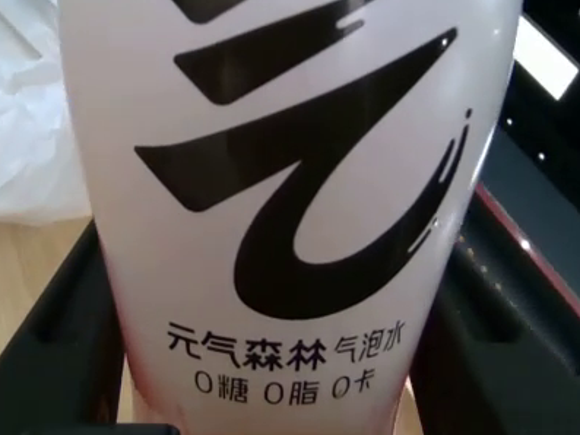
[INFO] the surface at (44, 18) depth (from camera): 33.5cm.
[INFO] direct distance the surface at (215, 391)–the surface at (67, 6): 6.1cm.
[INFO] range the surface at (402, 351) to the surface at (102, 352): 5.1cm.
